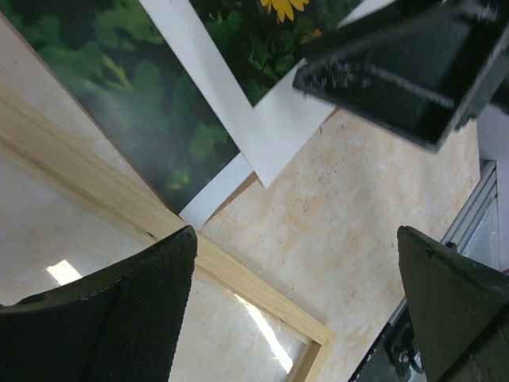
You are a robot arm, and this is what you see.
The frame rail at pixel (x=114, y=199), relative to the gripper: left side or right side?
left
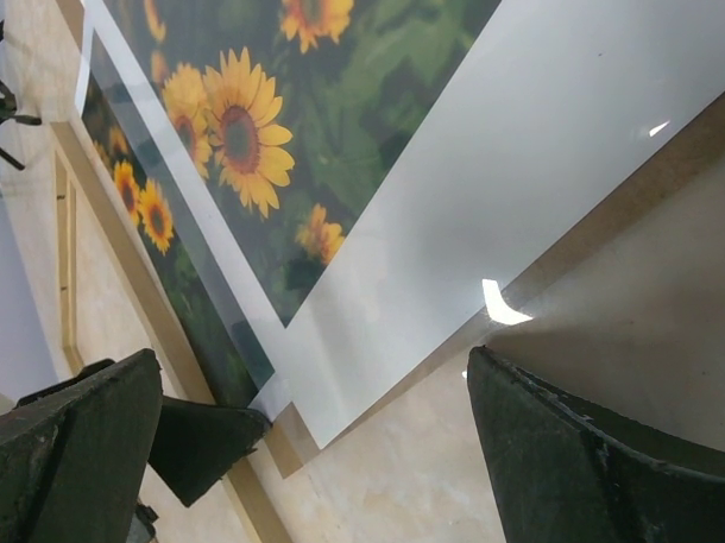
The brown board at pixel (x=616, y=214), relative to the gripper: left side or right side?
right
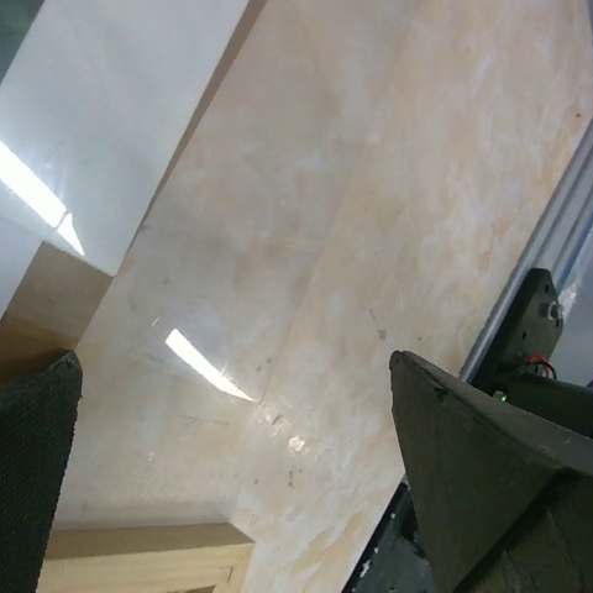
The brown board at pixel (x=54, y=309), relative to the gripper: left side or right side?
left
